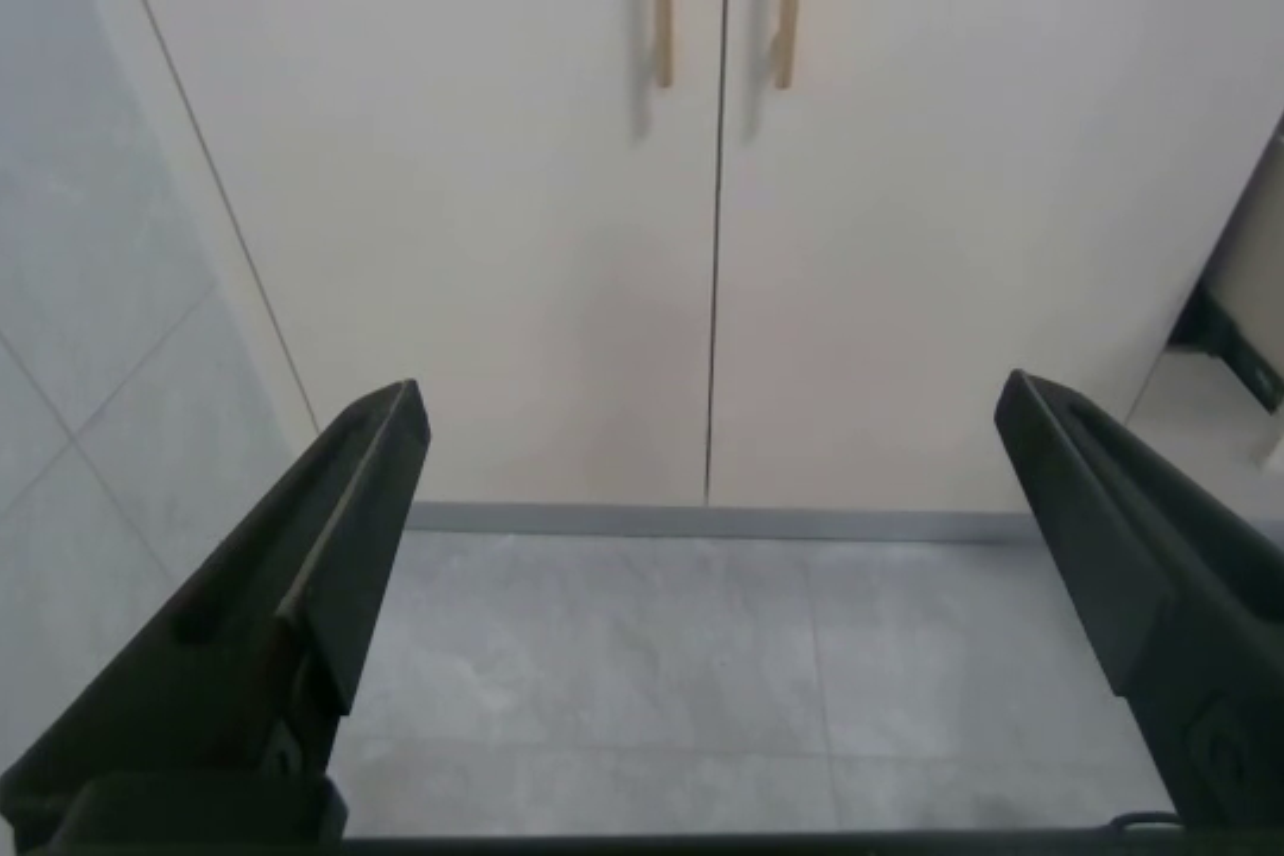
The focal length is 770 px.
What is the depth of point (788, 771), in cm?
76.4
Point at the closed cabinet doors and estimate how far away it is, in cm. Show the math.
Position in the image: (614, 238)
Opposite edges: (250, 253), (712, 253)
Size in the image = 712 − 250 = 462 px
True size ≈ 39.2 cm
Depth = focal length × true size / size in the image = 770 × 39.2 / 462 = 65.3 cm
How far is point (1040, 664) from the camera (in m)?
0.838
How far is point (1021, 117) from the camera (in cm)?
55.4
